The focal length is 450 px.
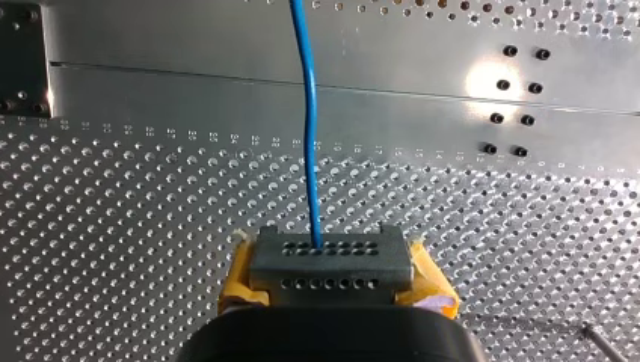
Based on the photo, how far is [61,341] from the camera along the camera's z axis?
1.658 feet

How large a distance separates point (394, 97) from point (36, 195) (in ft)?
1.194

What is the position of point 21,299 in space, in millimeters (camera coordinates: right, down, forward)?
(-322, 113, 489)

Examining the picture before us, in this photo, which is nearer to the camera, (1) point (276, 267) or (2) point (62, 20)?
(1) point (276, 267)

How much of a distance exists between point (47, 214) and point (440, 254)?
0.402 m

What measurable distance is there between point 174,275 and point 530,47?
0.413 metres

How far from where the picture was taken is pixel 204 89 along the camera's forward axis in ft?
1.388

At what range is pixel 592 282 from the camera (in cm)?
48.6

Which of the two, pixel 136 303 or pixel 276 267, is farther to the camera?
pixel 136 303

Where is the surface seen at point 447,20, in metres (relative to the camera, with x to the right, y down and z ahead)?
(0.111, -0.154, 0.405)

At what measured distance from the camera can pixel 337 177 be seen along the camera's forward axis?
44.9 centimetres

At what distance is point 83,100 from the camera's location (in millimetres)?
425

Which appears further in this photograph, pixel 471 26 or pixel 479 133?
pixel 479 133

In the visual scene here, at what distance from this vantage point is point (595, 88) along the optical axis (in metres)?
0.423

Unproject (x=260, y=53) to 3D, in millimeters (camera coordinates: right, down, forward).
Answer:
(-56, -127, 413)

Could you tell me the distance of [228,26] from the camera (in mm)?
406

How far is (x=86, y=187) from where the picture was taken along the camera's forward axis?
451 mm

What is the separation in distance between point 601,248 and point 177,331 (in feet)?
1.508

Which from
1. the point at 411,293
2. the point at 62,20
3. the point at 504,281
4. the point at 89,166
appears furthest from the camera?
the point at 504,281

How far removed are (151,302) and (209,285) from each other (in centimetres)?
6.7

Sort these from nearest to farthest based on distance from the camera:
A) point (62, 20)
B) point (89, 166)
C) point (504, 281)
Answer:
point (62, 20) → point (89, 166) → point (504, 281)

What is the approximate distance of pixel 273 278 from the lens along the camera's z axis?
11.5 centimetres

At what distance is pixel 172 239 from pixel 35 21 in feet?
0.759
